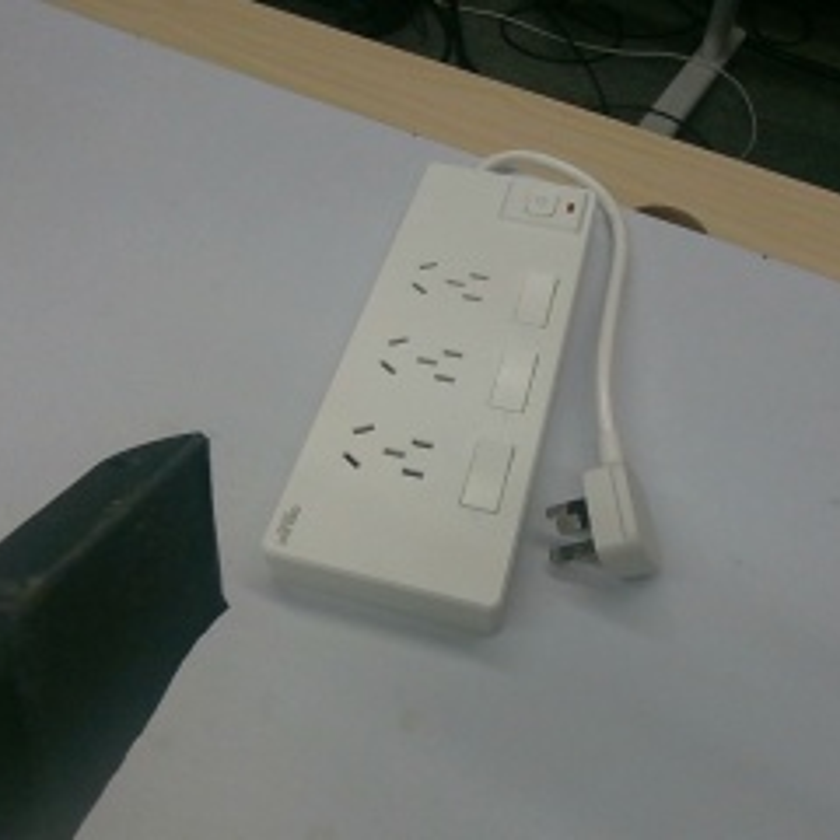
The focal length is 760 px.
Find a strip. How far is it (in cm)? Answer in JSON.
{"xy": [425, 411], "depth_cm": 29.3}
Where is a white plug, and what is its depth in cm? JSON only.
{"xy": [600, 523], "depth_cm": 26.1}
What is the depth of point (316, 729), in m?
0.251
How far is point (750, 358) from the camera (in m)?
0.341
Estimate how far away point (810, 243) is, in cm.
41.7
